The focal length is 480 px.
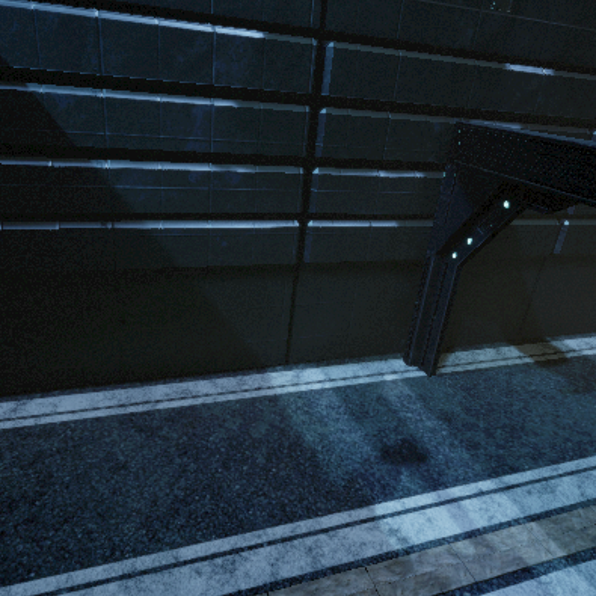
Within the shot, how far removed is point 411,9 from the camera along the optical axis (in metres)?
7.78

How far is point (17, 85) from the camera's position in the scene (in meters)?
6.29

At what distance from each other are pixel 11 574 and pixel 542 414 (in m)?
8.88

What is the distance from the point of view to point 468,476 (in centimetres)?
757

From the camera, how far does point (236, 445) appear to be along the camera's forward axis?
25.1 feet

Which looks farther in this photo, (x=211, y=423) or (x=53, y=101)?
(x=211, y=423)

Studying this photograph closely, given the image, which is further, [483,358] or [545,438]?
[483,358]

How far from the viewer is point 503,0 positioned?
27.0ft

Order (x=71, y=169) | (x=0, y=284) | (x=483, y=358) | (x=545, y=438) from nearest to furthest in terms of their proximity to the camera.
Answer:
(x=71, y=169) → (x=0, y=284) → (x=545, y=438) → (x=483, y=358)

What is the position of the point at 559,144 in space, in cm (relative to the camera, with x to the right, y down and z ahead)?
(358, -211, 673)

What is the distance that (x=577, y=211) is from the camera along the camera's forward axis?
1055 centimetres

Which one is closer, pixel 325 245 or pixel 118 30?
pixel 118 30

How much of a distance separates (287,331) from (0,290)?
4956 millimetres

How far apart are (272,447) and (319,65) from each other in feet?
20.1

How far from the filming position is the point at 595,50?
30.4 ft

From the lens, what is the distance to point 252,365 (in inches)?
379

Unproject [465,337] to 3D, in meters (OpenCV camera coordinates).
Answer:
(3.89, 0.92, 11.32)

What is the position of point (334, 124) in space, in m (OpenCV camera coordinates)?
(0.58, -2.82, 7.91)

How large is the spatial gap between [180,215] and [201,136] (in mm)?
1260

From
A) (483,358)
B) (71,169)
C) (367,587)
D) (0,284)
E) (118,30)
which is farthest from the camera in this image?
(483,358)

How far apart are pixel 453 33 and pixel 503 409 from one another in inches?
267

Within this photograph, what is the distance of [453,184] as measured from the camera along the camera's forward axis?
869 centimetres

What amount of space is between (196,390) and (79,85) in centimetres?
528
